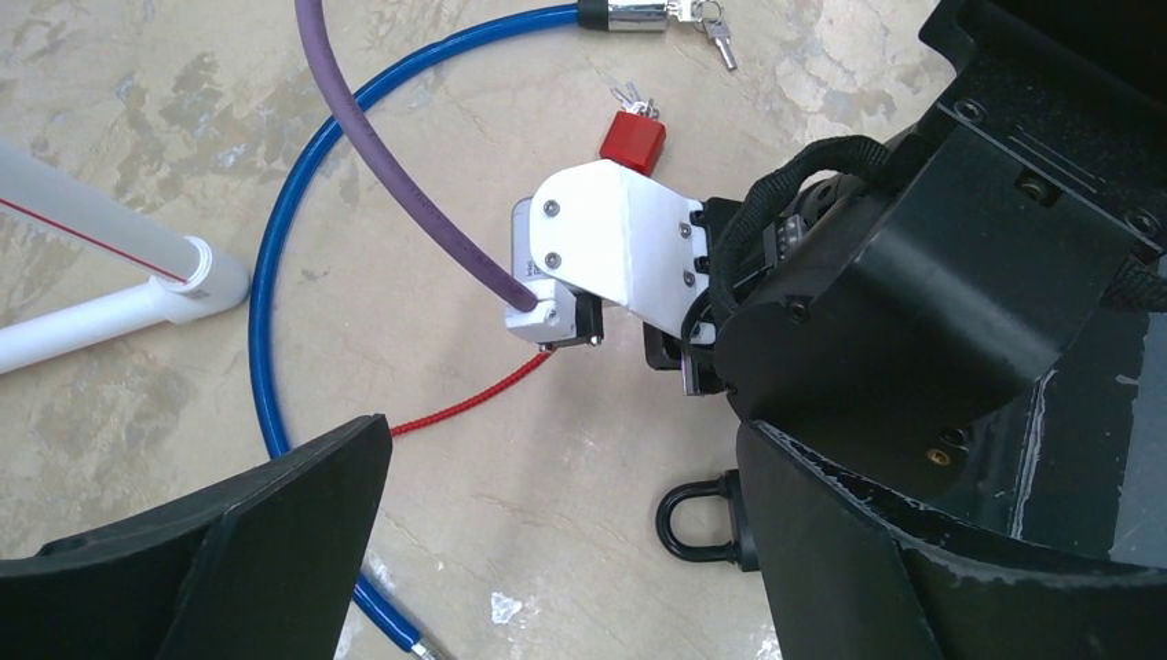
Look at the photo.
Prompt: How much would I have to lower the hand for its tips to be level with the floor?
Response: Approximately 19.6 cm

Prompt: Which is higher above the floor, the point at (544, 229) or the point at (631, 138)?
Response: The point at (544, 229)

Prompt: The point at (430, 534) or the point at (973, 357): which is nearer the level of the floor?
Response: The point at (430, 534)

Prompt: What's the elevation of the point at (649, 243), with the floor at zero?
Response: Approximately 15.0 cm

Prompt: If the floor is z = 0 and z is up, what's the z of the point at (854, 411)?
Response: Approximately 22.0 cm

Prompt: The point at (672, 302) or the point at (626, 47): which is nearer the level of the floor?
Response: The point at (626, 47)

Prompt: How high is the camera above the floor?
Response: Approximately 34.6 cm

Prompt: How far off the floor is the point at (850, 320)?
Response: Approximately 23.7 cm

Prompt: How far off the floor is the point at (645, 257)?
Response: Approximately 15.1 cm

